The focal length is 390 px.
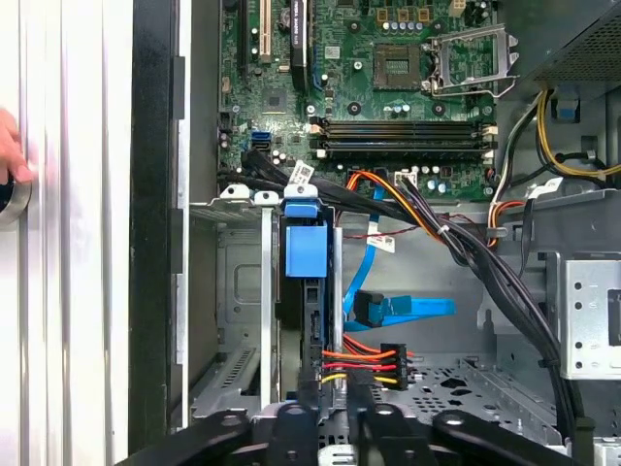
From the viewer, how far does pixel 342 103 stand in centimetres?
34.6

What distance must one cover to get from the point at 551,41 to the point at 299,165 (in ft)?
0.666

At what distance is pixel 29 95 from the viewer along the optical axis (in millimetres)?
366

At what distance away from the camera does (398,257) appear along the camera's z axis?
360mm

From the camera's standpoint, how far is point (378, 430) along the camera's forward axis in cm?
10.4

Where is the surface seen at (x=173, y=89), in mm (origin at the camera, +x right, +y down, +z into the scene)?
(-67, -73, 190)

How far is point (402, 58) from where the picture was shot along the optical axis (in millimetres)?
344

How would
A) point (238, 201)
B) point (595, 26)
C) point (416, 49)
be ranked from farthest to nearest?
point (416, 49)
point (595, 26)
point (238, 201)

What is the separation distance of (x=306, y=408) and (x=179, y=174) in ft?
0.420

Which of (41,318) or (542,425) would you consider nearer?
(542,425)

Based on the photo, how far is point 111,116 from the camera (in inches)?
14.40

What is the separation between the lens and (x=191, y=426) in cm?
10.4

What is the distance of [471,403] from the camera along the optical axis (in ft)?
0.886

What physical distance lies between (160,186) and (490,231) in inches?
10.32

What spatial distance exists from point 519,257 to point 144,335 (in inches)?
10.22

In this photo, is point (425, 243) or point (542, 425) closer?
point (542, 425)

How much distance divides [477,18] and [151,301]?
1.184 feet

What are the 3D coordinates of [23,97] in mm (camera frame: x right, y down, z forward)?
(-273, -134, 366)

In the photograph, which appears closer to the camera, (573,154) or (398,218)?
(398,218)

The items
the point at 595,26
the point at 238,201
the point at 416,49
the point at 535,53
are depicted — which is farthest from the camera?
the point at 416,49

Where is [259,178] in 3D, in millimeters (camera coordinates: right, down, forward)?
(-38, -46, 299)

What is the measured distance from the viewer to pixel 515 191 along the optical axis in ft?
1.147

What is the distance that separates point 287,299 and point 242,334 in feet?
0.551
